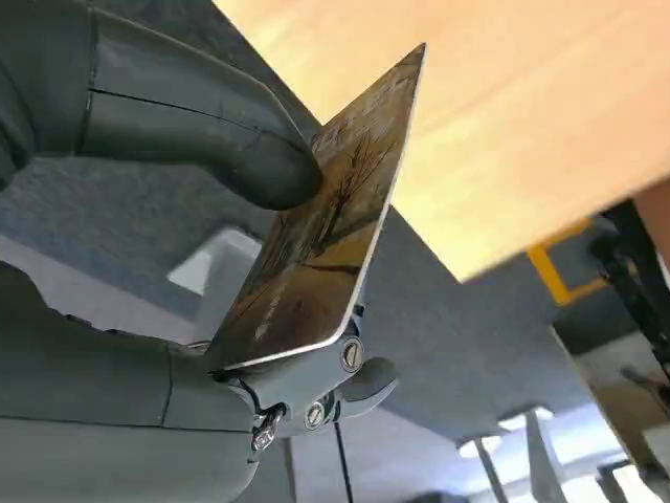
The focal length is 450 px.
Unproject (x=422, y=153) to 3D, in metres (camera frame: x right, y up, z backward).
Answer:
(0.069, 0.079, -0.369)

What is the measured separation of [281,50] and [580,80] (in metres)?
0.225

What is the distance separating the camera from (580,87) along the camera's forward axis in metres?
0.354

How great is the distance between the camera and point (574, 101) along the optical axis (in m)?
0.363

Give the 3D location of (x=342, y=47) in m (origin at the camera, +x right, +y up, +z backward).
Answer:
(0.004, 0.131, -0.293)

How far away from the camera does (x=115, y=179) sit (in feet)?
3.848

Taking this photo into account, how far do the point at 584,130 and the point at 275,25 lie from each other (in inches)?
10.61

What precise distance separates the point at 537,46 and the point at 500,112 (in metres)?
0.051

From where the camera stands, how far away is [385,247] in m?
1.649

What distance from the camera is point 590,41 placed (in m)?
0.326

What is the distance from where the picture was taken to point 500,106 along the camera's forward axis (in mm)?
351

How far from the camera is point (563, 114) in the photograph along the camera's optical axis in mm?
370

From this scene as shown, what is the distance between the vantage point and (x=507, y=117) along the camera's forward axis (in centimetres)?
36.1

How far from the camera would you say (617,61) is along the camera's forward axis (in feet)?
1.125

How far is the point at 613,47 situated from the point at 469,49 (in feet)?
0.362

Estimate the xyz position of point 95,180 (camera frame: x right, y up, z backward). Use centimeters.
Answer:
(-63.8, 18.8, -116.2)

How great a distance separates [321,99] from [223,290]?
1.040m

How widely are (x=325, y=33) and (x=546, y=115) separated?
194 mm
